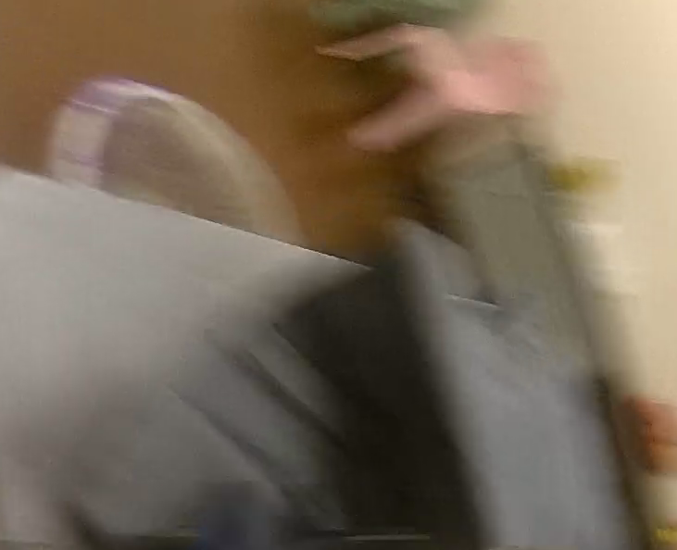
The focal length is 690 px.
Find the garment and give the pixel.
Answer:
(117,346)

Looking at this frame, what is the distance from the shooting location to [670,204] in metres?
1.867

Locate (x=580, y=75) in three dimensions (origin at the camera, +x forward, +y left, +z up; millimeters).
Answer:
(2019, -754, 629)

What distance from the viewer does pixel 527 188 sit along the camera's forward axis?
1.737 metres

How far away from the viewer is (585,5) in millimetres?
2027

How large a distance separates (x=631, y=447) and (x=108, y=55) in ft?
5.073

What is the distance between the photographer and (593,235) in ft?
6.419

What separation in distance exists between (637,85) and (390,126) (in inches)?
31.38

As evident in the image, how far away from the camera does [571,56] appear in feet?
6.671

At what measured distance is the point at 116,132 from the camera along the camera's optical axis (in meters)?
0.608

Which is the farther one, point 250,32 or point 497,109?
point 497,109

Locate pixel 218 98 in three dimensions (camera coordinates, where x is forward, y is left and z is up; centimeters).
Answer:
(128.1, 22.2, 33.8)

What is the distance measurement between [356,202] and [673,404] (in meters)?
1.052

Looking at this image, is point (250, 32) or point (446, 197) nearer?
point (250, 32)

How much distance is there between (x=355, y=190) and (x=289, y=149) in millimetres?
282

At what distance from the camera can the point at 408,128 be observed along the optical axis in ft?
6.138

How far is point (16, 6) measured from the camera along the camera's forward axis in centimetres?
86.9
